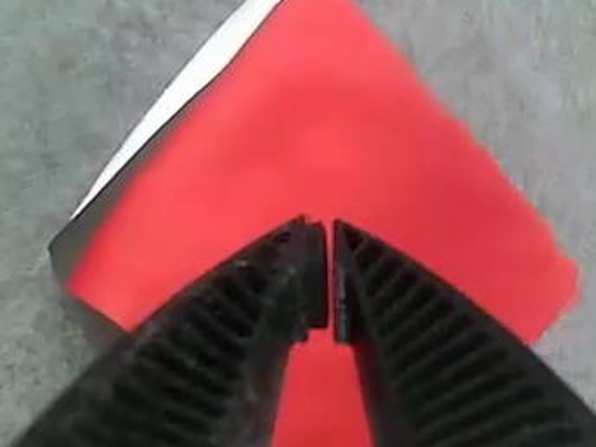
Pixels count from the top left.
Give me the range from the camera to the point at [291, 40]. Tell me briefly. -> 11.4 inches from the camera.
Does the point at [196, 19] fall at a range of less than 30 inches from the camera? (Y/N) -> Y.
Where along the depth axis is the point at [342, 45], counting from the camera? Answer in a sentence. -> I'd estimate 11.6 inches.
